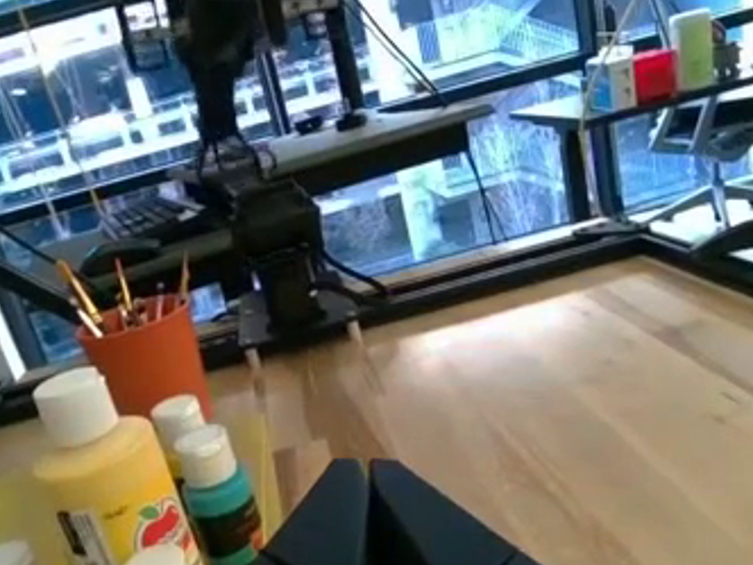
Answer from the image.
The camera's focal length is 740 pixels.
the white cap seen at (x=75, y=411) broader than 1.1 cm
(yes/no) yes
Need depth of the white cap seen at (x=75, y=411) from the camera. 27.2 cm
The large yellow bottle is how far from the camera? 27.2 cm
